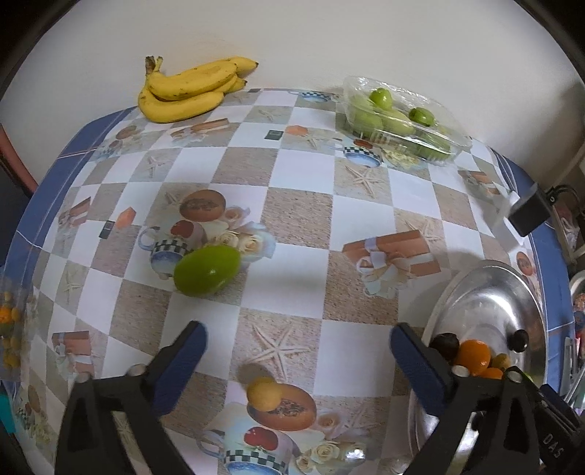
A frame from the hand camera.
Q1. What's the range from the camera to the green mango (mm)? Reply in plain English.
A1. Depth: 153mm.

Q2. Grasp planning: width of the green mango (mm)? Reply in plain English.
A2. Approximately 34mm.

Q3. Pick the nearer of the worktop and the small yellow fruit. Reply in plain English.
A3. The small yellow fruit, I think.

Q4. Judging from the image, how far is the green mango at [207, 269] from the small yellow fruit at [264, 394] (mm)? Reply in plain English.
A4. ~96mm

